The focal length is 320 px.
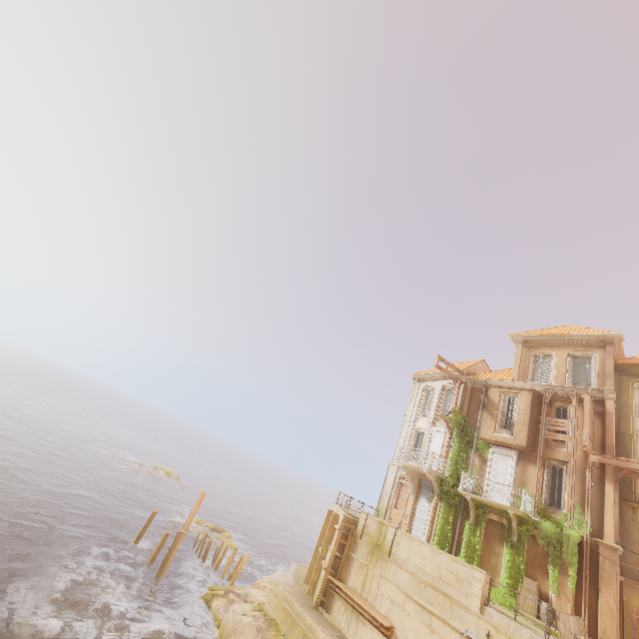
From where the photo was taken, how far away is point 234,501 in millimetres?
63938

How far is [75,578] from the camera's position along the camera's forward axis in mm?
18000

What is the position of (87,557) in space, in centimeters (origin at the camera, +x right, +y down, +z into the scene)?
(-1547, 1587, 2130)

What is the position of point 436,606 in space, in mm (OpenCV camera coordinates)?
(5439, 13308, 14812)

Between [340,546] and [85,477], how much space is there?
33662 mm

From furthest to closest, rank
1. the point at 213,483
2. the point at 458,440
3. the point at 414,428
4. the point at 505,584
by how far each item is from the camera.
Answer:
the point at 213,483 → the point at 414,428 → the point at 458,440 → the point at 505,584

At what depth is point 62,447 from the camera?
1802 inches

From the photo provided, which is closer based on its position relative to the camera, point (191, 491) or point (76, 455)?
point (76, 455)

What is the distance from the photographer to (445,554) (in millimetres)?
15797

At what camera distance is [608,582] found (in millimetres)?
15273

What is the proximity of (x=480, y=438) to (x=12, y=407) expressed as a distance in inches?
2966

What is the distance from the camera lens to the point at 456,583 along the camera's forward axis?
14820 millimetres

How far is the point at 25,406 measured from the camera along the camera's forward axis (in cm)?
6372

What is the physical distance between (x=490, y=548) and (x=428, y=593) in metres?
6.11

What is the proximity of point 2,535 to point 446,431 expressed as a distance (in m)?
29.9

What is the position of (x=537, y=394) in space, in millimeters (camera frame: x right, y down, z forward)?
(14926, 5157, 21859)

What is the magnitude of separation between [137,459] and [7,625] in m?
54.7

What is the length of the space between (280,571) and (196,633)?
66.6 feet

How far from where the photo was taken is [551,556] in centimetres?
1688

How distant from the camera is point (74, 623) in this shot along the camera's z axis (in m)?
14.2

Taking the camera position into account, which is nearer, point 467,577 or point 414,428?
point 467,577

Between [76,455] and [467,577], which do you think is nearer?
[467,577]

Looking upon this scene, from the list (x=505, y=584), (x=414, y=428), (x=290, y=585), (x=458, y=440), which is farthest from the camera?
(x=414, y=428)
